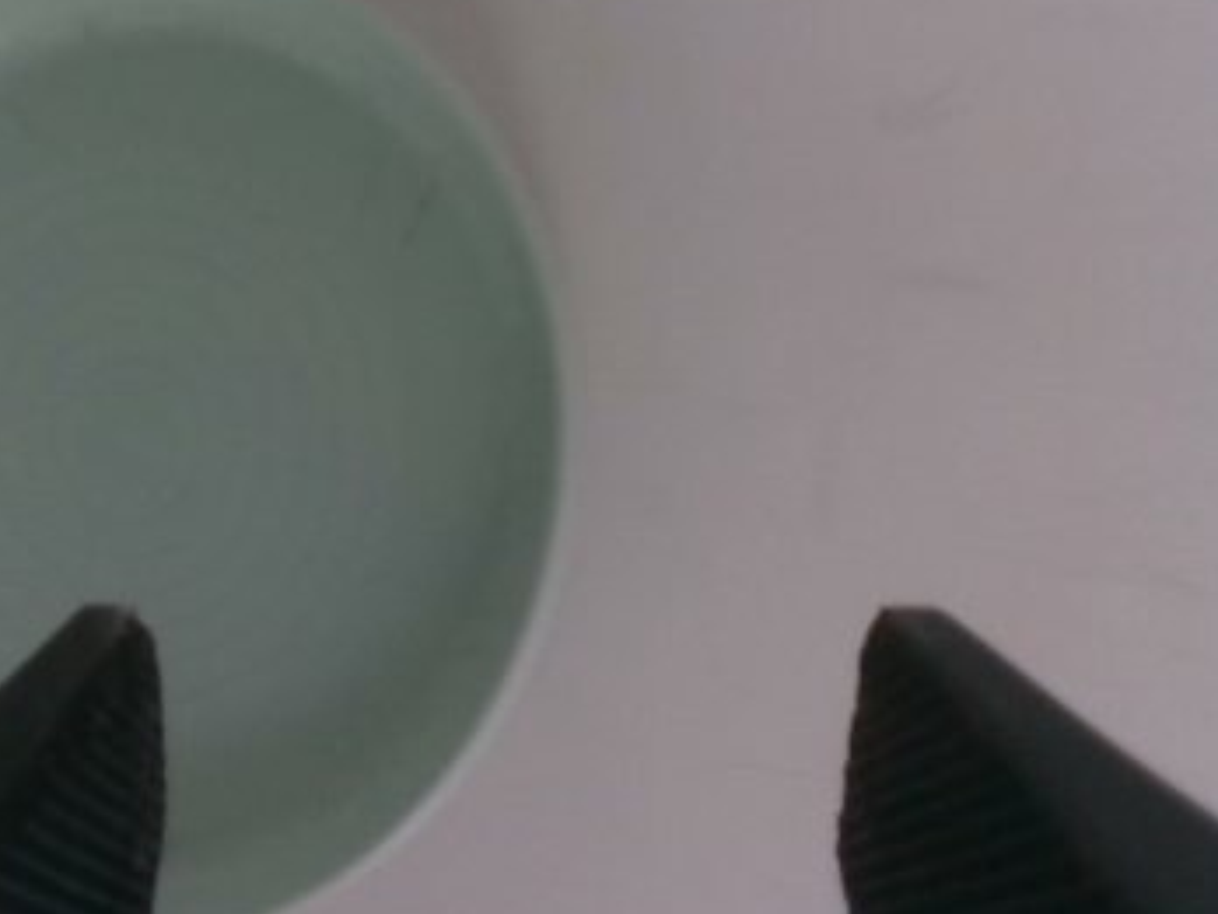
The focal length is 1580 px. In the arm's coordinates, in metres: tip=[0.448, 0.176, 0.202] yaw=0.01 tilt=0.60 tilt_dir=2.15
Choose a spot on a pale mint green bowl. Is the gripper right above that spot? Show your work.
Pale mint green bowl: at (124, 400)
Where the gripper would land: (803, 607)
Offset right in the image ~ -0.132 m
Offset up in the image ~ 0.038 m
Image right, in the arm's axes = (cos(yaw), sin(yaw)) = (cos(0.01), sin(0.01)) = (1.000, 0.010)
Image up, in the arm's axes = (-sin(yaw), cos(yaw)) = (-0.010, 1.000)
Move = offset right * image right + offset up * image up = -0.132 * (1.000, 0.010) + 0.038 * (-0.010, 1.000) = (-0.132, 0.037) m
Goal = tip + move = (0.448, 0.176) + (-0.132, 0.037) = (0.316, 0.213) m
Length of the move = sqrt((-0.132)**2 + 0.037**2) = 0.137 m
Lined up (within 0.02 m)? 0.137 >= 0.02, so no
